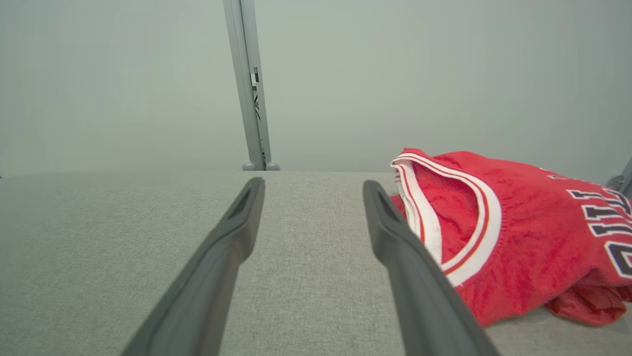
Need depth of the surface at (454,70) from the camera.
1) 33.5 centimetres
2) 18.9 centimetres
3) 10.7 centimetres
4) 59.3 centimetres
4
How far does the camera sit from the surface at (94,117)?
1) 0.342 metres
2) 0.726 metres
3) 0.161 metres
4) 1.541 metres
2
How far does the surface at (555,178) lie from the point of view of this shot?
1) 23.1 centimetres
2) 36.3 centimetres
1
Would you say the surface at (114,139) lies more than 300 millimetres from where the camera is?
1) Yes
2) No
1
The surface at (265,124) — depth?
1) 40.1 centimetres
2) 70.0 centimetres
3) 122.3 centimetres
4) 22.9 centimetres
2
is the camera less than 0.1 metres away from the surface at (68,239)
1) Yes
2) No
2
